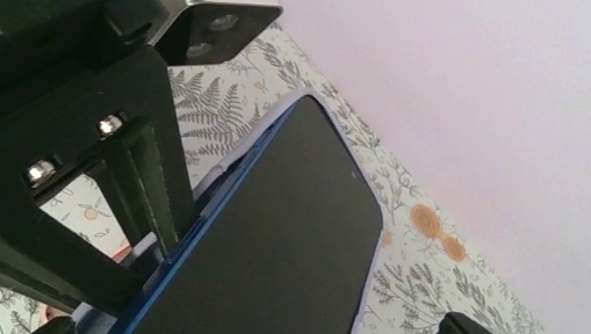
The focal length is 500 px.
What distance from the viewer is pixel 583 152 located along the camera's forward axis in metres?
0.455

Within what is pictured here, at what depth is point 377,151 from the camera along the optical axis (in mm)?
570

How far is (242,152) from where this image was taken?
0.163 metres

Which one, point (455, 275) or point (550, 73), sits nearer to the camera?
point (550, 73)

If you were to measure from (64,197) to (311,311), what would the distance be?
0.917ft

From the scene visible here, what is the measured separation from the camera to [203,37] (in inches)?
6.60

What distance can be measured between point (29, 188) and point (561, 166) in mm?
474

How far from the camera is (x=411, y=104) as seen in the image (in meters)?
0.545

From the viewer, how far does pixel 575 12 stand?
419 mm

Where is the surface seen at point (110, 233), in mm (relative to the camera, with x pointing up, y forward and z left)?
(-51, 371, 142)

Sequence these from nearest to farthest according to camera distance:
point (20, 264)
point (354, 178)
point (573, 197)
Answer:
point (20, 264) < point (354, 178) < point (573, 197)

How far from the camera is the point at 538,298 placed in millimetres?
535

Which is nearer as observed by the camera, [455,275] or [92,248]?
[92,248]

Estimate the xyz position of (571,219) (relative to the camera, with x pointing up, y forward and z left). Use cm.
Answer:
(-4.9, 48.4, -25.6)

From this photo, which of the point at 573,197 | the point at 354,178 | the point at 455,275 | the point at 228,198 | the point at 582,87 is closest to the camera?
the point at 228,198

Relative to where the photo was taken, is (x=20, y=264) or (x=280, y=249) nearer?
(x=20, y=264)

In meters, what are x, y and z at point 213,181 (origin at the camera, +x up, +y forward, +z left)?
(-0.004, 0.151, 0.026)

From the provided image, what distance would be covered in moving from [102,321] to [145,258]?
0.020 metres

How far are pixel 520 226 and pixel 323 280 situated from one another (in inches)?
16.19

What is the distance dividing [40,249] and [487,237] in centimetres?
51.4

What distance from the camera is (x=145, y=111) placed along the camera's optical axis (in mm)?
126

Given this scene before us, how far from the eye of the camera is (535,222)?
506 mm

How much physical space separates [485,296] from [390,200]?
0.448 feet
